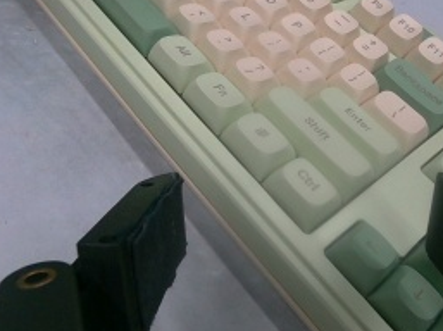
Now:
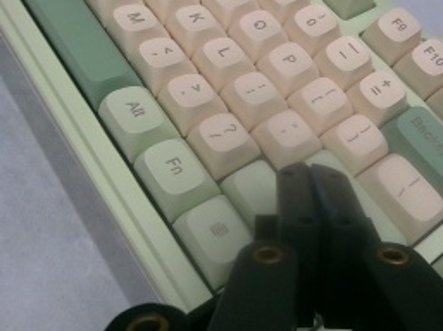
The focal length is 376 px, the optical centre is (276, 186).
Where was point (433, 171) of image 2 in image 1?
[415, 102]
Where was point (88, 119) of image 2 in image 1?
[141, 61]
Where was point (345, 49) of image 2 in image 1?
[339, 18]
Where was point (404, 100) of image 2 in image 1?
[387, 55]
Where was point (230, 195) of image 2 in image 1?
[263, 112]
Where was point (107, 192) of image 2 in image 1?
[163, 113]
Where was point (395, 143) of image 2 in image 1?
[384, 84]
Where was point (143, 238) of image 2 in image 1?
[198, 145]
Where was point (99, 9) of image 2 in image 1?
out of view
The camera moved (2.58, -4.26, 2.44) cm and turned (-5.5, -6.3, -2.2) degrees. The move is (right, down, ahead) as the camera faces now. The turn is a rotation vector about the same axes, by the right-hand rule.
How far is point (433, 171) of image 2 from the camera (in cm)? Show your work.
In image 1: (415, 102)
Lens distortion: small
Corrected for the turn = (415, 102) rotated by (5.5, 6.3, 2.2) degrees = (473, 65)
Parallax in y = 65 - 171 = -106 px
Pixels from centre = 65 - 186 = -121 px
Depth = (focal length * move down - pixels from centre * move ahead) / parallax = (376 * (-4.26) - (-121) * 2.44) / (-106) = (-1601.76 - (-295.24)) / (-106) = -1306.52 / (-106) = 12.3 cm
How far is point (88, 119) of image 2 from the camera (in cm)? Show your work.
In image 1: (141, 61)
Lens distortion: small
Corrected for the turn = (141, 61) rotated by (5.5, 6.3, 2.2) degrees = (188, 20)
Parallax in x = 188 - 88 = 100 px
Pixels from centre = 188 - 276 = -88 px
Depth = (focal length * move right - pixels from centre * move ahead) / parallax = (376 * 2.58 - (-88) * 2.44) / 100 = (970.08 - (-214.72)) / 100 = 1184.8 / 100 = 11.8 cm
